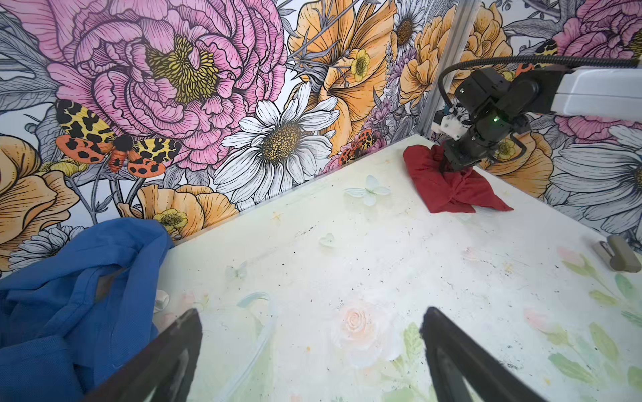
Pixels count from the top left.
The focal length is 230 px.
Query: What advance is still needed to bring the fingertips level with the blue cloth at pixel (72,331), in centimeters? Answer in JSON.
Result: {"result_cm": 14.3}
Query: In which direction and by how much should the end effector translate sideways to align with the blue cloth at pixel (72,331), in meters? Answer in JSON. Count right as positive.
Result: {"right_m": -0.334}
